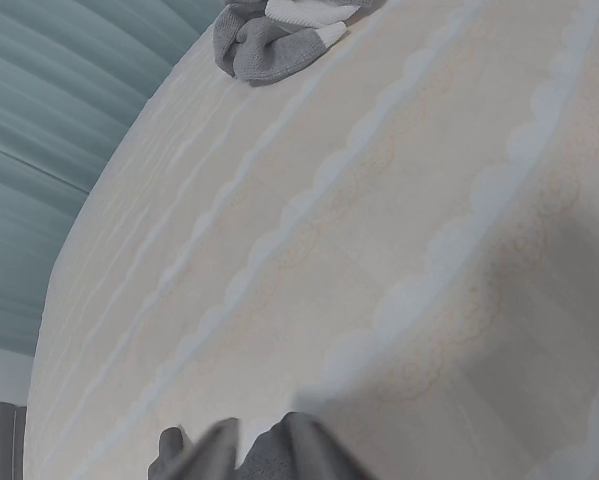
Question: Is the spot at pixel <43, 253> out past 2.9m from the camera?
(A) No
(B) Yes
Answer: A

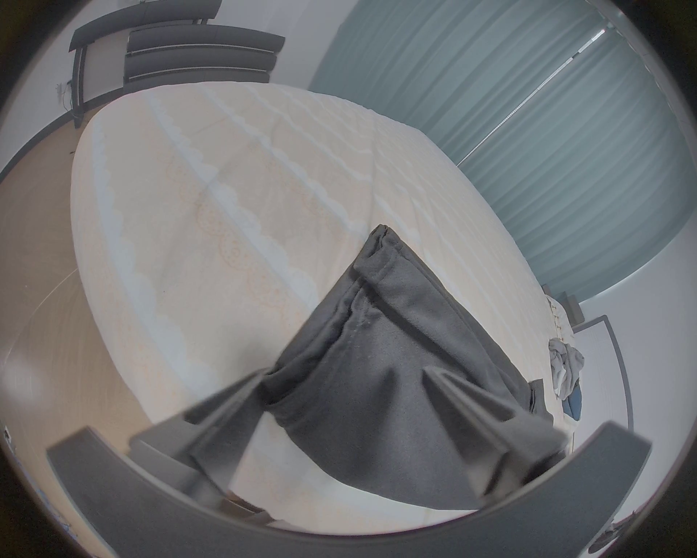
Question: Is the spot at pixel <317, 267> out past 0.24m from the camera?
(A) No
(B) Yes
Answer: A

